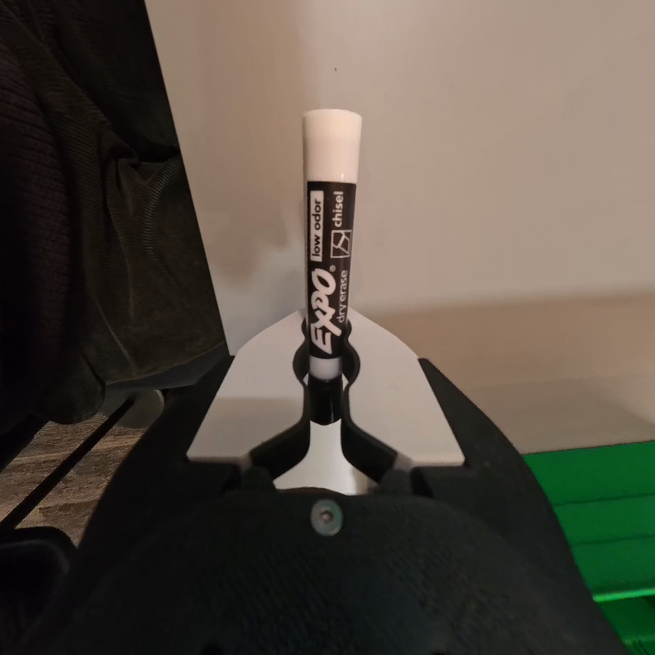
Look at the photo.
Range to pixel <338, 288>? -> The camera is separated from pixel <338, 288> by 3.9 inches.
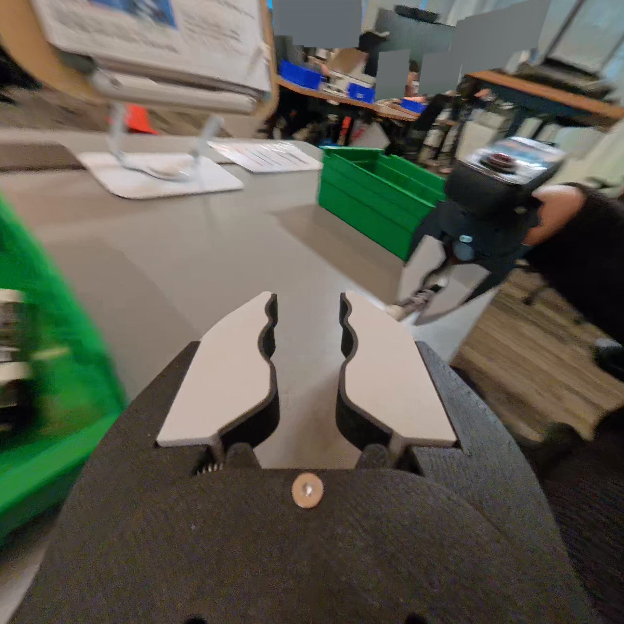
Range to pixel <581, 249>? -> The camera is separated from pixel <581, 249> by 10.4 inches.
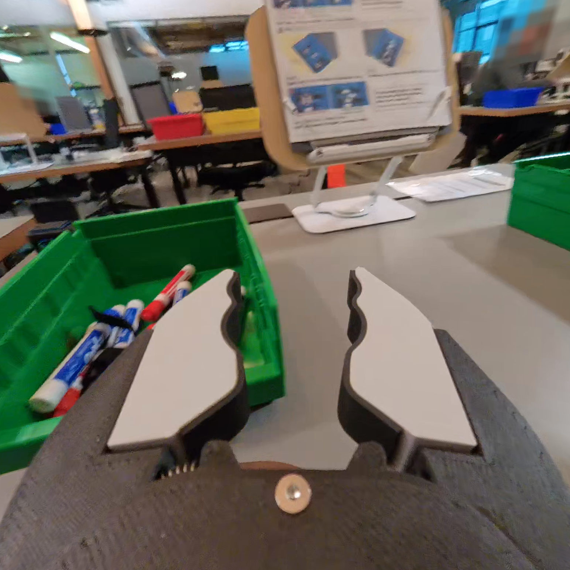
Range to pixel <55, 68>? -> The camera is separated from pixel <55, 68> by 201.4 inches.
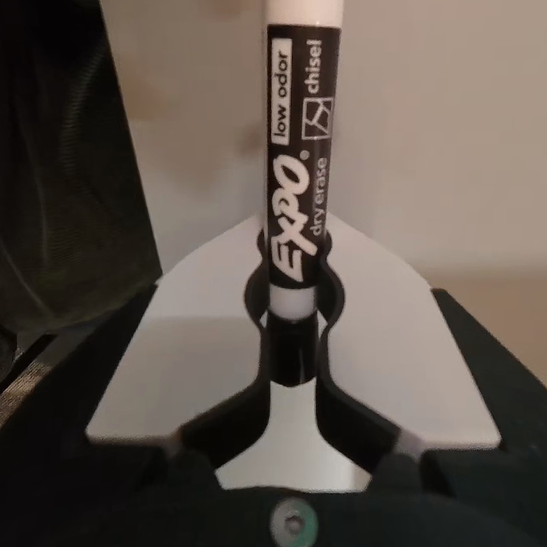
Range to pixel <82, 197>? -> The camera is separated from pixel <82, 197> by 9.4 inches.
